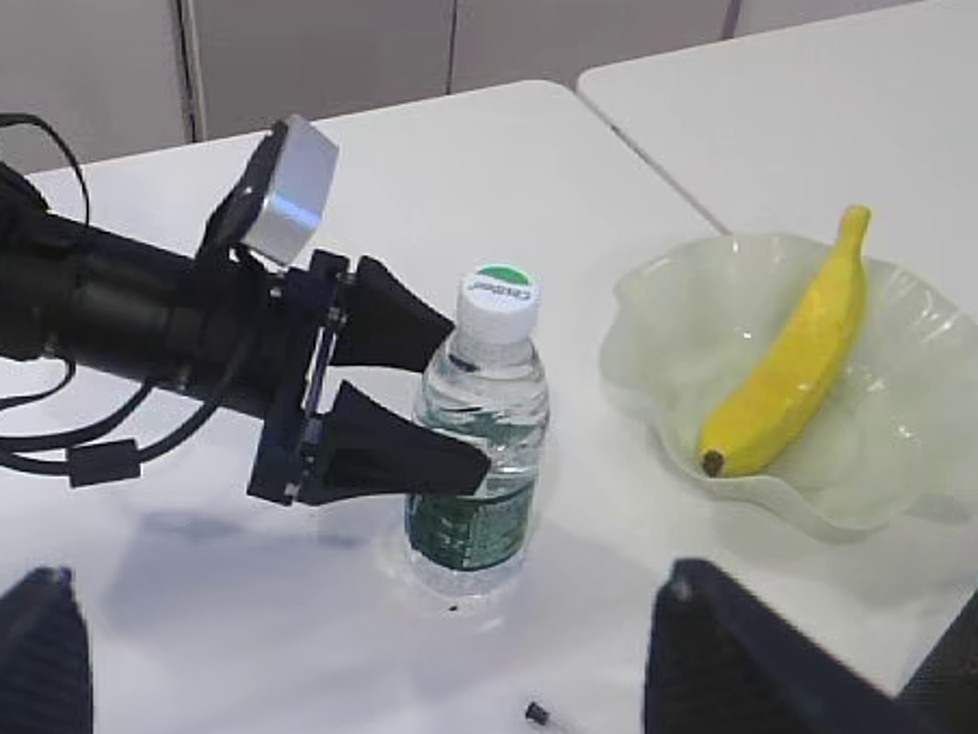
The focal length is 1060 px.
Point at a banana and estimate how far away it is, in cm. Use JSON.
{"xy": [771, 405], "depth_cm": 56.3}
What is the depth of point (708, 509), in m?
0.569
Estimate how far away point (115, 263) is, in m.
0.422
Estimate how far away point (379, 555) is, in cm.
54.2
